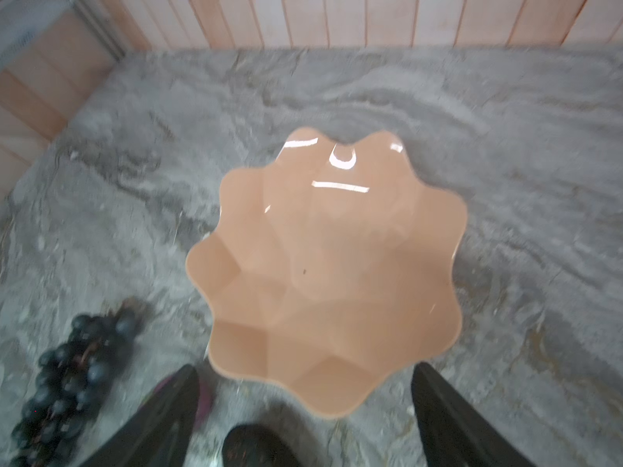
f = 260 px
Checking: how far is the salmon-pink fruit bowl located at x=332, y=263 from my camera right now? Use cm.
28.7
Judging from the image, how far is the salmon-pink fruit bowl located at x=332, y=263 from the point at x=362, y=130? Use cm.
18.6
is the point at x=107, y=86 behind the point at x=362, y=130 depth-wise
yes
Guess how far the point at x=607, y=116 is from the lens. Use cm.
29.7
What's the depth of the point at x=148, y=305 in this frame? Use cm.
32.1
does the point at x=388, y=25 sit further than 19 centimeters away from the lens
yes
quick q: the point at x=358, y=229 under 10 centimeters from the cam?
no
